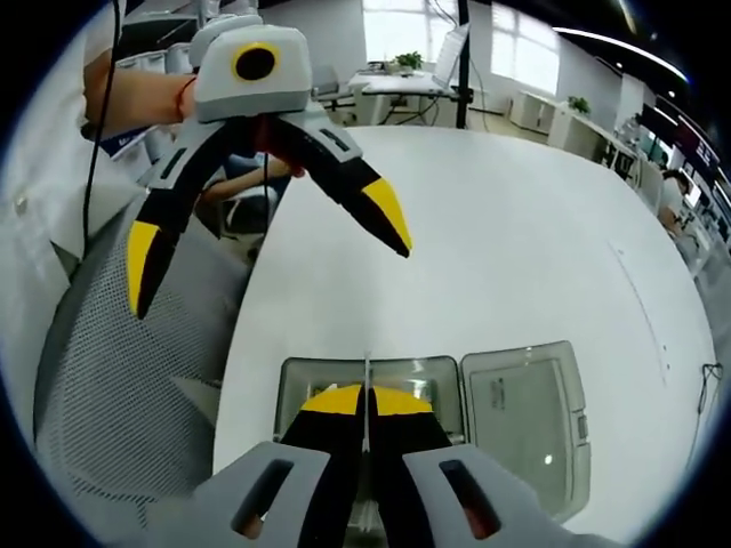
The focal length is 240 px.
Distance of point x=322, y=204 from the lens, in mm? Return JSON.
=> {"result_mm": 337}
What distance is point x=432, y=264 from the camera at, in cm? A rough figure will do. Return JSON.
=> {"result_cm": 26}
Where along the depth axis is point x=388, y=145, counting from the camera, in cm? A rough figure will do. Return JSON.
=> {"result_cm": 47}
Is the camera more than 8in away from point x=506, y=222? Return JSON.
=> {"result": true}
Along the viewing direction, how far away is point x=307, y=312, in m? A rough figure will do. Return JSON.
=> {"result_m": 0.23}
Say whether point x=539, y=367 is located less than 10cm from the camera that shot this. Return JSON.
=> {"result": false}
